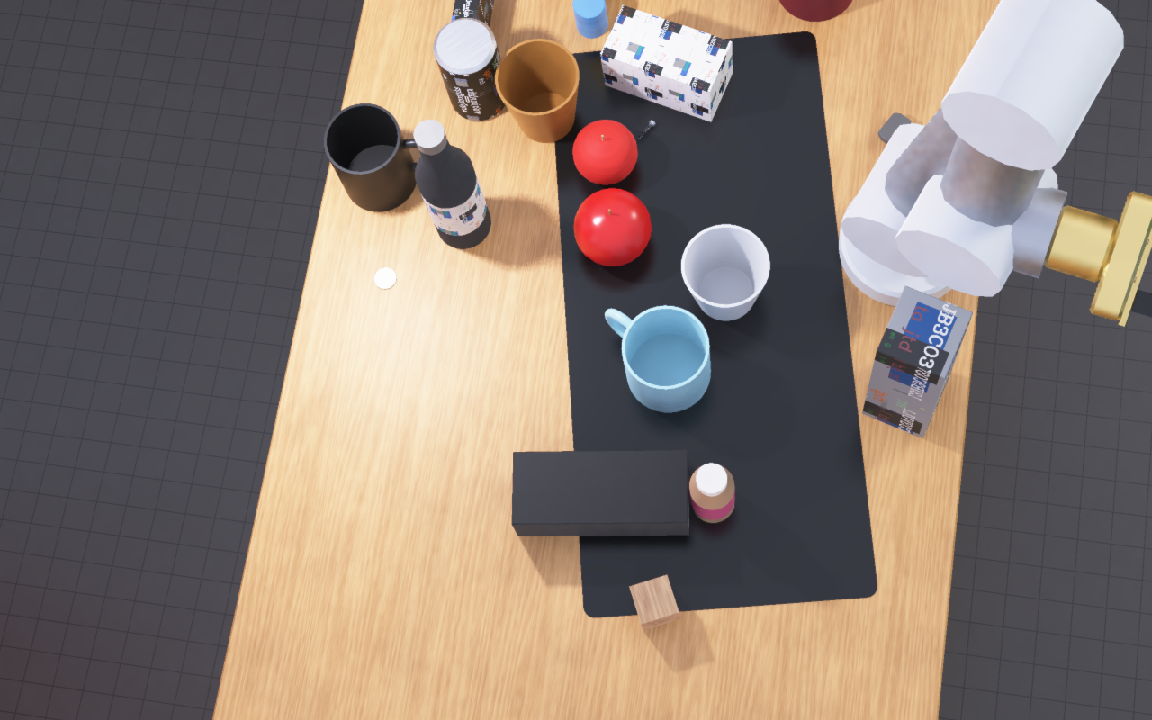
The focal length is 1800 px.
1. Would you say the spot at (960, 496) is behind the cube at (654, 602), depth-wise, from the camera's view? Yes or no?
Yes.
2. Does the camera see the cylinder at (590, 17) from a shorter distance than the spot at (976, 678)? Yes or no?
Yes.
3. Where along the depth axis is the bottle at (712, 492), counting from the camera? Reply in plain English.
1.7 metres, roughly.
